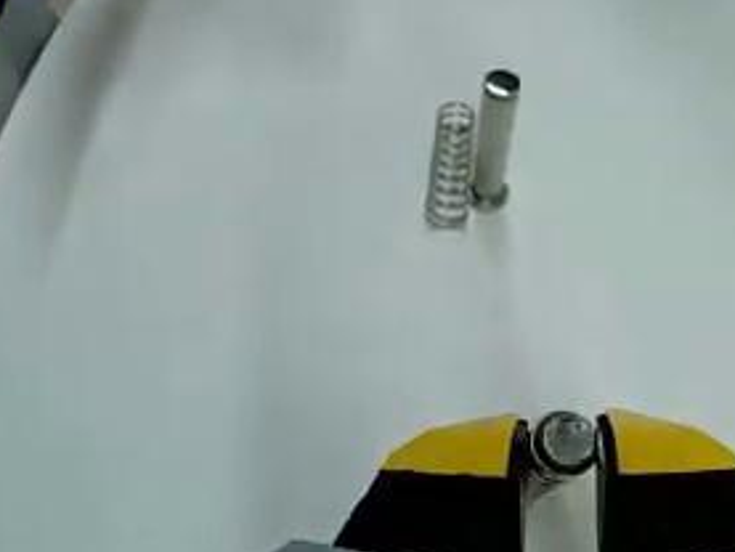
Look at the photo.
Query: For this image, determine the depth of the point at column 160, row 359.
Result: 19 cm
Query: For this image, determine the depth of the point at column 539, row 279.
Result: 19 cm
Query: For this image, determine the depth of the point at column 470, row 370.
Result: 17 cm
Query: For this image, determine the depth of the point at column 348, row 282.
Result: 19 cm
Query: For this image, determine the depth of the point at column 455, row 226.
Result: 20 cm
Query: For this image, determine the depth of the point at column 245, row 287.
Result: 20 cm
